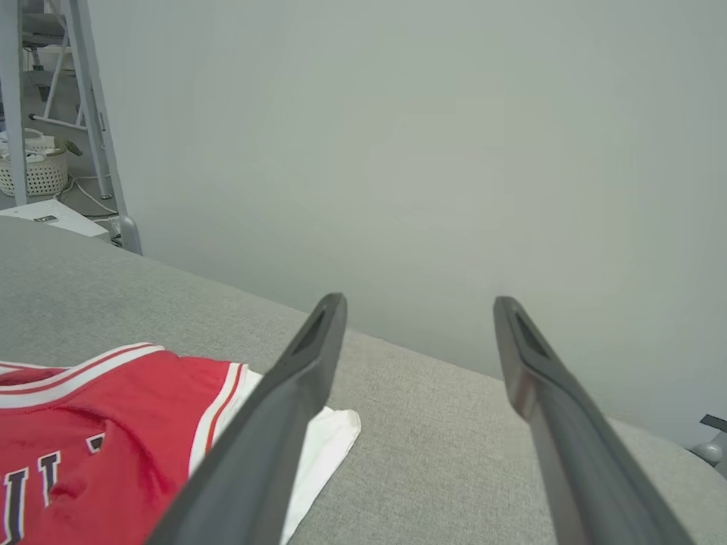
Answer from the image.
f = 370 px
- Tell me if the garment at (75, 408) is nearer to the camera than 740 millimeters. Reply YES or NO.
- YES
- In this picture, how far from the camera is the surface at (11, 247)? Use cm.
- The surface at (11, 247) sits about 50.5 centimeters away.
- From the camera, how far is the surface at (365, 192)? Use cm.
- Roughly 56.9 centimeters.
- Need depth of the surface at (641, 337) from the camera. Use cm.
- About 48.7 centimeters from the camera.
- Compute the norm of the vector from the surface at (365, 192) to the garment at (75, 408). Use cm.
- Approximately 41.4 centimeters.
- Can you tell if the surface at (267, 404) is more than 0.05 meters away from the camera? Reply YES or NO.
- YES
